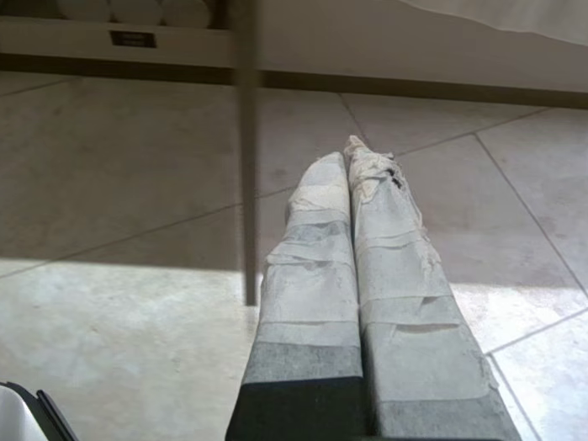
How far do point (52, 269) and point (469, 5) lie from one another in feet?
2.324

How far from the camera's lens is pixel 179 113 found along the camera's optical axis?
923mm

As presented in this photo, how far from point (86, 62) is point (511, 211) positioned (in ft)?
2.501

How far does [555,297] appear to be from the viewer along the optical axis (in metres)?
0.799

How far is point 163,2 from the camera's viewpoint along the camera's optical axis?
0.850 m

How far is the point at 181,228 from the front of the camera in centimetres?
81.2

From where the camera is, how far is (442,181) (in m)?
0.888

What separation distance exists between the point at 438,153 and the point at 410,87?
0.438ft

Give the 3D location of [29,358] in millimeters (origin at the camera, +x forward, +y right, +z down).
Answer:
(707, -341, 178)

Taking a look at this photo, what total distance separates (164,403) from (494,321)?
465 mm

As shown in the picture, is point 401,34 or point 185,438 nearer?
point 185,438

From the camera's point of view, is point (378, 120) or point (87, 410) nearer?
point (87, 410)

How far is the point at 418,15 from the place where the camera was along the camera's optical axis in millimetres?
795

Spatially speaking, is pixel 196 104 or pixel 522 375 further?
pixel 196 104

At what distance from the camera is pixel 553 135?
3.125ft

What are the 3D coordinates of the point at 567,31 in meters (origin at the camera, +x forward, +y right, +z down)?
(0.796, 0.415, -0.287)

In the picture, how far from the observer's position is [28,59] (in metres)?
0.927

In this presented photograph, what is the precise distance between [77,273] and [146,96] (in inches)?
13.38

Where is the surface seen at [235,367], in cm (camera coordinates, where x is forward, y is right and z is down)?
(71.8, -7.7, 19.2)

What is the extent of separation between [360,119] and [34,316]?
0.595m

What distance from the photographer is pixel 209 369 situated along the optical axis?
0.714 m
